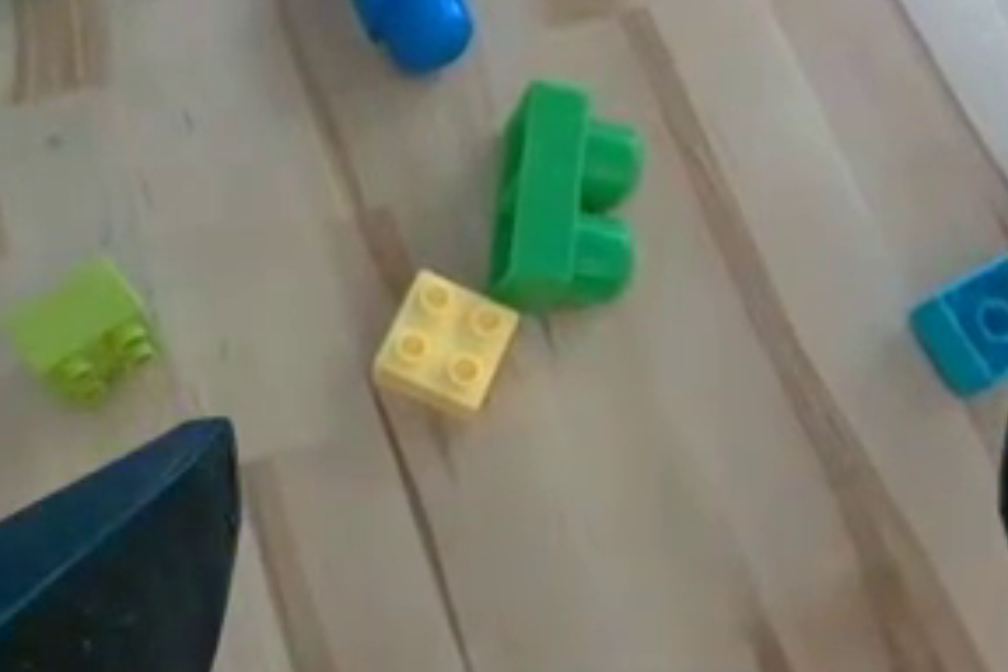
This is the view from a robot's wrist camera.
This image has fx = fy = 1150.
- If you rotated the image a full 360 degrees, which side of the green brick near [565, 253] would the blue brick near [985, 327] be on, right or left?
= right
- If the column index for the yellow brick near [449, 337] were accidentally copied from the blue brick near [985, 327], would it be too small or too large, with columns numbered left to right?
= too large
